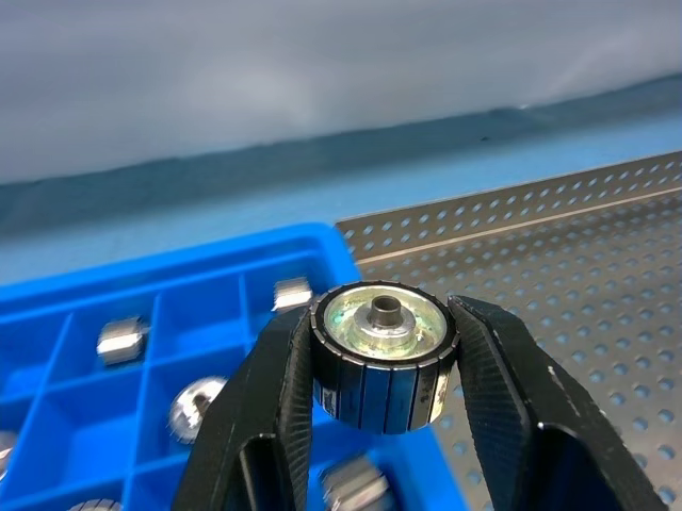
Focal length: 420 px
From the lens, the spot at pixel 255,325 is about 10.7 in away.
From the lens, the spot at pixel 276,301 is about 10.8 in away.
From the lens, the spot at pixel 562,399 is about 2.4 in away.
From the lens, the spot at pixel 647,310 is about 11.1 in away.
